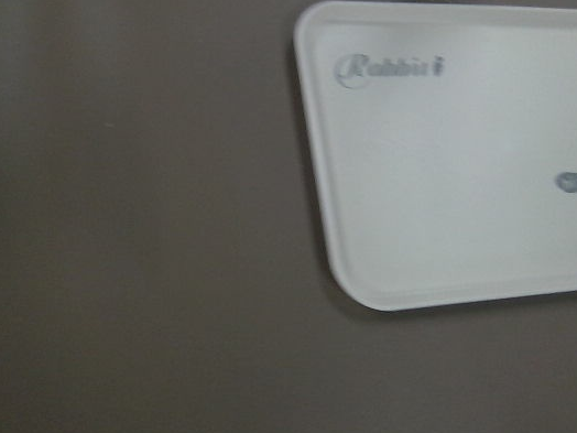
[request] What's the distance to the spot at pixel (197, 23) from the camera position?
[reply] Roughly 36.4 cm from the viewpoint.
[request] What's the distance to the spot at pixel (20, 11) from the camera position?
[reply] Approximately 34.2 cm.
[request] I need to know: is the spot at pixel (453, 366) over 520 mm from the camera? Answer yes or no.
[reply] no
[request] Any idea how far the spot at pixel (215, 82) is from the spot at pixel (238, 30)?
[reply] 4.5 cm or so.
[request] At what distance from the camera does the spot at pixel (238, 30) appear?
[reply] 36.9 cm.
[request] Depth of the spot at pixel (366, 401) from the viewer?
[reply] It's roughly 32.9 cm from the lens.
